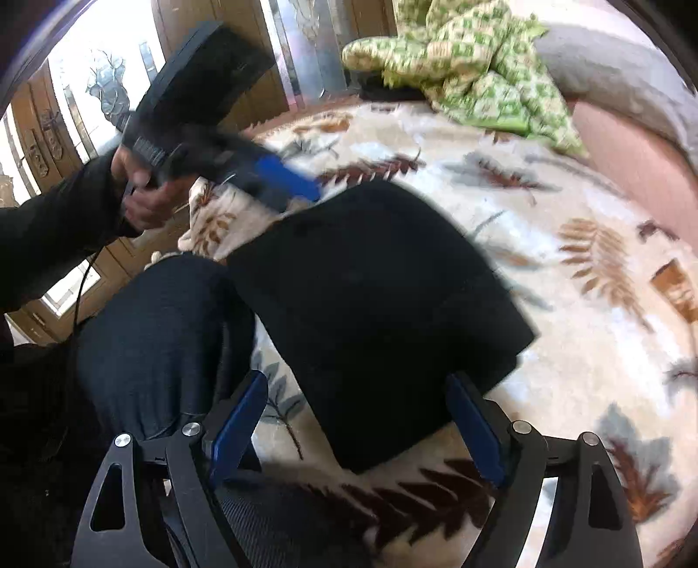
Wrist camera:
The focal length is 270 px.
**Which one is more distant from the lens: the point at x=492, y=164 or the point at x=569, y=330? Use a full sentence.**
In terms of distance to the camera, between the point at x=492, y=164 and the point at x=569, y=330 the larger belongs to the point at x=492, y=164.

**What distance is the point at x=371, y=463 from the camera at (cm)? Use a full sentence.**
Looking through the camera, the point at x=371, y=463 is about 12.1 cm away.

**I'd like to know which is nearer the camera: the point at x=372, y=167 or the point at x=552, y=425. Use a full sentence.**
Between the point at x=372, y=167 and the point at x=552, y=425, the lens is nearest to the point at x=552, y=425.

